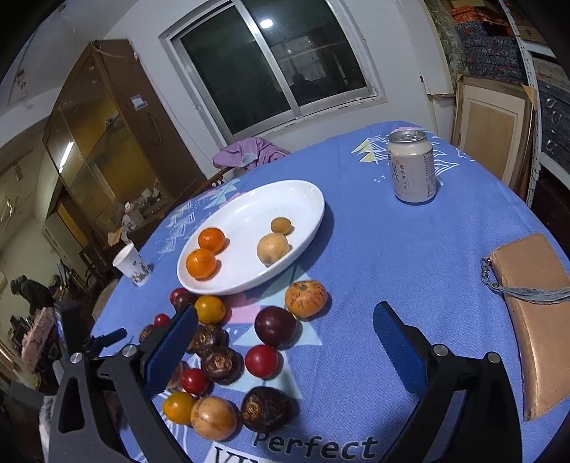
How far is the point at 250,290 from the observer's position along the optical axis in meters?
0.272

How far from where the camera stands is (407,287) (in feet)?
0.603

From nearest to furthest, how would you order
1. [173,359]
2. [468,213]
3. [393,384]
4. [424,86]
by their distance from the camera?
[173,359], [393,384], [468,213], [424,86]

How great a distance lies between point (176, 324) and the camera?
0.281 feet

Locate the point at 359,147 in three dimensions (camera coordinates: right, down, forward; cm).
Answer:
(17.2, -22.3, 46.1)

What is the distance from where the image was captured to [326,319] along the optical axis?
19.9 cm

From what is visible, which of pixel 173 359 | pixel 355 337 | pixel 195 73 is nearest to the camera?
pixel 173 359

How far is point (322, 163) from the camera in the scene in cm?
47.5

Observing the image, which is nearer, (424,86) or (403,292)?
(403,292)

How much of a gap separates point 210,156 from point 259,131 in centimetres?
39.9

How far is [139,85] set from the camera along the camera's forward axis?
931mm

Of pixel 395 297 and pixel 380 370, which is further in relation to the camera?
pixel 395 297

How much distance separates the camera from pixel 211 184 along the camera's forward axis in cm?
124.4

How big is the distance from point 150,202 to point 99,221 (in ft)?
2.108

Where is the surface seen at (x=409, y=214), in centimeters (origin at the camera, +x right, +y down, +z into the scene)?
(15.9, -3.6, 25.1)

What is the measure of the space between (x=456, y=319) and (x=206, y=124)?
1621 mm

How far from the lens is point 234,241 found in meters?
0.367

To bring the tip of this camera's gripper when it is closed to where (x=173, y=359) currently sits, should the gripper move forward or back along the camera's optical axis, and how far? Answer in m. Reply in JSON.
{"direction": "back", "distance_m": 0.052}

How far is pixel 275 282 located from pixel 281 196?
0.187 m

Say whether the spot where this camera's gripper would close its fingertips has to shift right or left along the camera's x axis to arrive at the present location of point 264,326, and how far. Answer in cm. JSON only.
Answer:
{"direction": "left", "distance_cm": 2.1}

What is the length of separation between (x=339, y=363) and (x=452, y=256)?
0.505 ft

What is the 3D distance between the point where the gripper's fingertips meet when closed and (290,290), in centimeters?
7.8

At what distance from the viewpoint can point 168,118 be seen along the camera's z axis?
1.212 m

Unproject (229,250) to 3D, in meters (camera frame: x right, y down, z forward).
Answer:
(-0.094, 0.012, 0.352)

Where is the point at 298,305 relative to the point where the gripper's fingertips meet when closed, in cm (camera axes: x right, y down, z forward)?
(1.0, 2.1, 6.5)

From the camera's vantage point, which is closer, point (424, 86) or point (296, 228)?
point (296, 228)

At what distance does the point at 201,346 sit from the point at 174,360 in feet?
0.493
